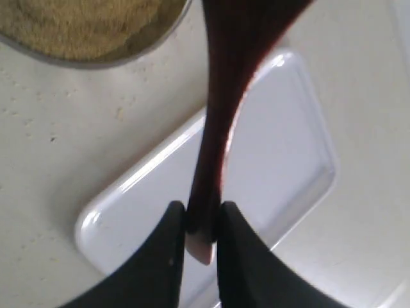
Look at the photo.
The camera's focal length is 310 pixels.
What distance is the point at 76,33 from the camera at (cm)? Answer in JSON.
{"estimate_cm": 18}
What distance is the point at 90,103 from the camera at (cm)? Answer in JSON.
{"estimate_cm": 24}
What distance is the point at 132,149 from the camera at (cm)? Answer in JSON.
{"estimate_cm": 27}
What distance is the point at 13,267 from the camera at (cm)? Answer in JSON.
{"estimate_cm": 25}
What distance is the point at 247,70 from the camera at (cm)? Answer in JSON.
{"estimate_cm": 8}
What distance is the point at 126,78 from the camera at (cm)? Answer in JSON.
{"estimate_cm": 25}
